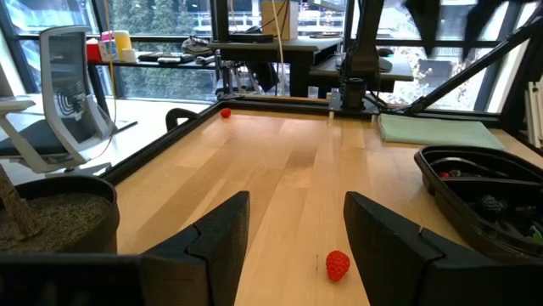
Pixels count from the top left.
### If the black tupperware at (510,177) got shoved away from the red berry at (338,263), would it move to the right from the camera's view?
yes

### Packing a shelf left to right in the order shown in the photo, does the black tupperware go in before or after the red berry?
after

